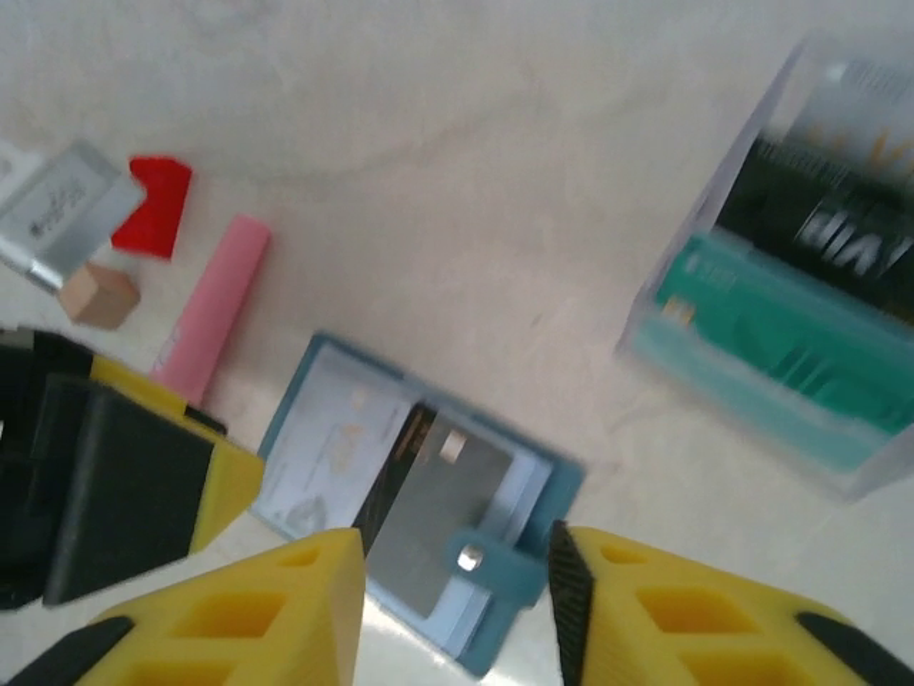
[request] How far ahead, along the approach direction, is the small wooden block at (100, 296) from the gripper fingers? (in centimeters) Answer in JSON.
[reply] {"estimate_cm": 24.8}
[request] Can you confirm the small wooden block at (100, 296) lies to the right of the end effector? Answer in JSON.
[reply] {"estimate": false}
